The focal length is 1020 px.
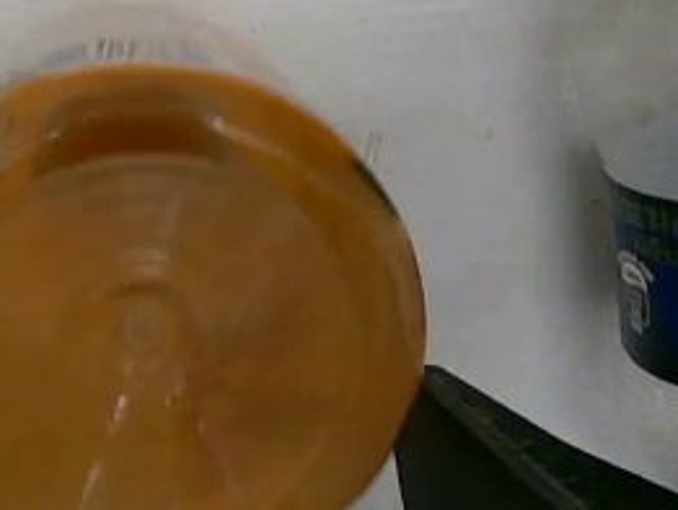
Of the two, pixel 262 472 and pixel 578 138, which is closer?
pixel 262 472

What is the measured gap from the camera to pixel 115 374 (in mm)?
106

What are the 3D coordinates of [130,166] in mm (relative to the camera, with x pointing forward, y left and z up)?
(99, 21, 9)

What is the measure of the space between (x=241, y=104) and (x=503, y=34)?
131mm

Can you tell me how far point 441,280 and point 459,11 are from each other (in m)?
0.06

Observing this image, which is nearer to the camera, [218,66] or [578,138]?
[218,66]

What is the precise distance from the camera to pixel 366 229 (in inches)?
4.22

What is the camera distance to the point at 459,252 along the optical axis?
23.6cm

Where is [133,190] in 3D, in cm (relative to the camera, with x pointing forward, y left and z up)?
(10.0, 2.0, 0.6)

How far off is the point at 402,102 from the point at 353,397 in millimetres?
119

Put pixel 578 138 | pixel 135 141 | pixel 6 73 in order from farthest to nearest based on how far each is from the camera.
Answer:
1. pixel 578 138
2. pixel 6 73
3. pixel 135 141

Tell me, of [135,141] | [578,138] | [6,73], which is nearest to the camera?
[135,141]

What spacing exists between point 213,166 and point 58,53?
0.383ft

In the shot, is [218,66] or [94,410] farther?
[218,66]

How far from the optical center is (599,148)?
21.4cm

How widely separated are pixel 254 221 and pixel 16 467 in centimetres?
3.7

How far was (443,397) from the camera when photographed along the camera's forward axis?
0.13 metres

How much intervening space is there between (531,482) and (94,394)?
0.04m

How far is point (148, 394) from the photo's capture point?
0.352ft

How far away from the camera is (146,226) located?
0.10 meters

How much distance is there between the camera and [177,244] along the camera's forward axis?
10.2 centimetres

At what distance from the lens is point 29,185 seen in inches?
3.85

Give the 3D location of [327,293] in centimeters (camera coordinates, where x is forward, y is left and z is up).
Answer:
(10.8, 0.1, -0.4)
